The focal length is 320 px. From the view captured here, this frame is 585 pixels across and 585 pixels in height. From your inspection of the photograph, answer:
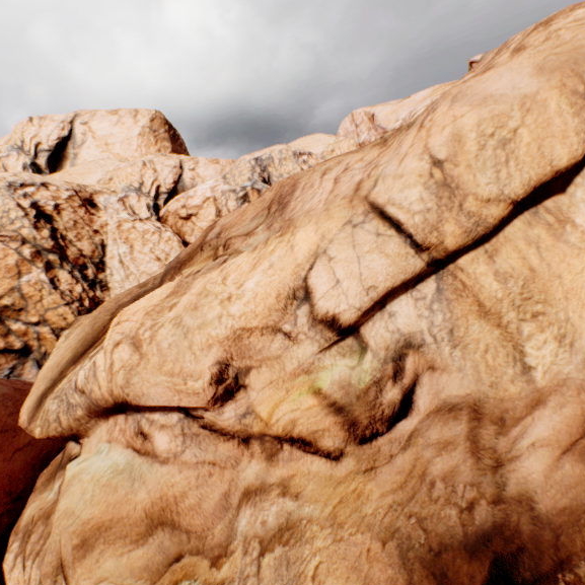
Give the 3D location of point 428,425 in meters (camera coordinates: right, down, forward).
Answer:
(2.68, 2.62, 6.55)

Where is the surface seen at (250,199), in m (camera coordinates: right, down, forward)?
(-4.90, -10.97, 37.59)

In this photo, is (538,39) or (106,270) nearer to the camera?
(538,39)

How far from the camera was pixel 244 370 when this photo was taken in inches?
259

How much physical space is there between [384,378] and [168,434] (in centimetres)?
454

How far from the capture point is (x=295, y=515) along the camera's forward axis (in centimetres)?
658

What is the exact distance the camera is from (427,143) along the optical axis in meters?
7.12

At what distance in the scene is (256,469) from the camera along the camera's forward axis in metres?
7.03

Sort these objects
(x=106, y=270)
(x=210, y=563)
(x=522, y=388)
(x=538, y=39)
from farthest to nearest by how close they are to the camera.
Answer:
(x=106, y=270) → (x=538, y=39) → (x=210, y=563) → (x=522, y=388)

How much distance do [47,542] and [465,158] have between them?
12.6 m

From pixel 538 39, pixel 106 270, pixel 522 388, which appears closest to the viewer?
pixel 522 388

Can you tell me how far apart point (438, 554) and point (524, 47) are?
1066 cm

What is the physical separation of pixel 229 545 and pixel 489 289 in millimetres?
7093

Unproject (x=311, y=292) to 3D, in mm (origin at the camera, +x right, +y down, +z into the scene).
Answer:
(370, -10, 6347)

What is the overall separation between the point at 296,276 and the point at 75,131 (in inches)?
3023

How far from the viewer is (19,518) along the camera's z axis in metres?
9.84

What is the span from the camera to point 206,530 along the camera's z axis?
675cm

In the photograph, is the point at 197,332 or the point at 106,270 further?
the point at 106,270

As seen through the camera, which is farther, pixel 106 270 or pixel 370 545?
pixel 106 270

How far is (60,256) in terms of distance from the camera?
2795 cm

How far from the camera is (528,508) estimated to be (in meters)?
5.63

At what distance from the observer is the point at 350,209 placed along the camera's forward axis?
694 cm

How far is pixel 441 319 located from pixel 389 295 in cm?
108
